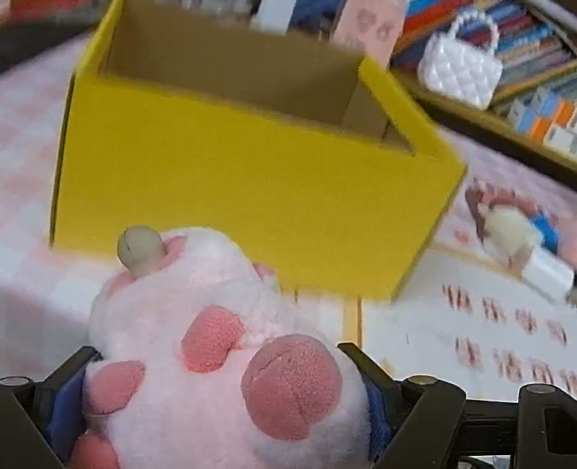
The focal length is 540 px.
Estimate the distance that separates the surface at (374, 179) and the surface at (249, 190). Give it in metres. 0.075 m
How far into the scene is the surface at (192, 345), counting from the camera, in metres? 0.112 m
Please estimate how far the surface at (382, 193) lies from the surface at (192, 345). Give it in metres. 0.235 m
Please tell me the depth of the surface at (249, 190) as seen from the camera. Give it in metres. 0.315 m
What is the distance between the surface at (210, 264) and the surface at (178, 121), measured point to point, in metres? 0.162 m
Estimate depth: the surface at (178, 121). Give it in metres. 0.275 m
closest to cam between the surface at (210, 264) and the surface at (374, 179)? the surface at (210, 264)
What is the distance between the camera and the surface at (411, 301), in metres? 0.404 m
